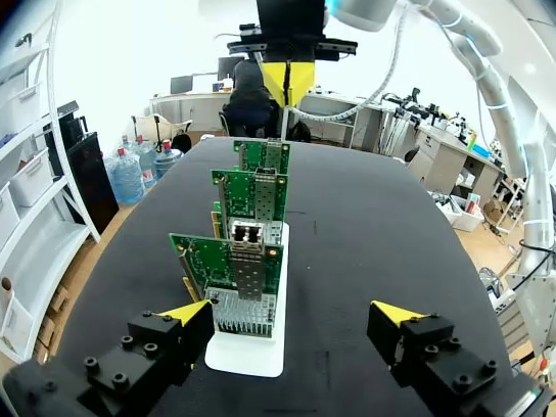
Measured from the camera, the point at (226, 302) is 5.4 inches away.
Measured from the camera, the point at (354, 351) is 7.4 inches away.
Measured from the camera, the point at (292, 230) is 13.5 inches away.
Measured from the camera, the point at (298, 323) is 8.6 inches away.
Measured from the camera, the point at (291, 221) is 14.2 inches away.
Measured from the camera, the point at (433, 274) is 10.9 inches away.
